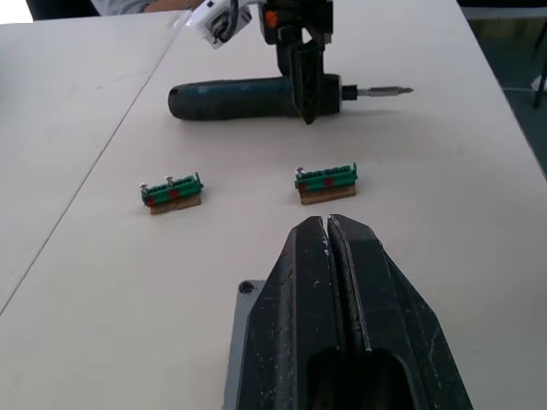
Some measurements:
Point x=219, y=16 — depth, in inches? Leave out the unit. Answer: 12.5
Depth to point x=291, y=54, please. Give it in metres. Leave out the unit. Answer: 0.319
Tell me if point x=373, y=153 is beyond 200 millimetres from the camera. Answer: yes
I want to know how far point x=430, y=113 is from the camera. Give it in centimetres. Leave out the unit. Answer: 35.8
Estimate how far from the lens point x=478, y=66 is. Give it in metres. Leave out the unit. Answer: 0.414
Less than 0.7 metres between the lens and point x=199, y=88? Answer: yes
